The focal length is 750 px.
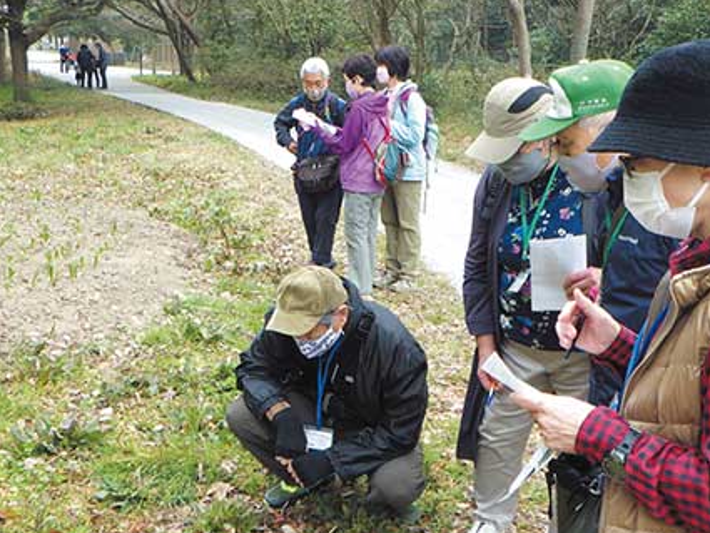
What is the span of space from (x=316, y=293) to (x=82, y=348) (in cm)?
296

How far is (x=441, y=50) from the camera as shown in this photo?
29870mm

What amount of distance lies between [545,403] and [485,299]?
135 cm

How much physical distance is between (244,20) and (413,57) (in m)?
8.94

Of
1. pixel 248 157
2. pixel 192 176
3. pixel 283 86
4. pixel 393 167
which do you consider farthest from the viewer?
pixel 283 86

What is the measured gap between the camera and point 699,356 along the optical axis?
4.78ft

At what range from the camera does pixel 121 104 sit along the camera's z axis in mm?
22565

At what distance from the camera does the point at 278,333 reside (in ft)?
10.6

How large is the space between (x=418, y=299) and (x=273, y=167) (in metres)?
6.46

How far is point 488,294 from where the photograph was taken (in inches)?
119

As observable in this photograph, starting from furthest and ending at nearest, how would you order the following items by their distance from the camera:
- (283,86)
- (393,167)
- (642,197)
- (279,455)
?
(283,86)
(393,167)
(279,455)
(642,197)

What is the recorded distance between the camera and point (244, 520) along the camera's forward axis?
3455 mm

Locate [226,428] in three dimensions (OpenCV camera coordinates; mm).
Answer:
(-733, 926, 4284)

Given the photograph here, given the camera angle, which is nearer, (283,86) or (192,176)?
(192,176)

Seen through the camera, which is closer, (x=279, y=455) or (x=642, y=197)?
(x=642, y=197)

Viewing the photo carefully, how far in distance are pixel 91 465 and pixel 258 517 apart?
40.0 inches

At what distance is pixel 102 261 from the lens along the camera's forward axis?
6.99 meters

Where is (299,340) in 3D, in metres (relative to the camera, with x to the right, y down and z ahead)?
(-0.23, 0.30, 3.10)

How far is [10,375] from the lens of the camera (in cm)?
484

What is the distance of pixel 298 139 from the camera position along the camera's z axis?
21.0 ft

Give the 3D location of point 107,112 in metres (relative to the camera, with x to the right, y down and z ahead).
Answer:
(-6.39, -3.97, 19.77)

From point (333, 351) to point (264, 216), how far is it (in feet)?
19.7

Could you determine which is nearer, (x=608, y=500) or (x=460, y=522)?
(x=608, y=500)
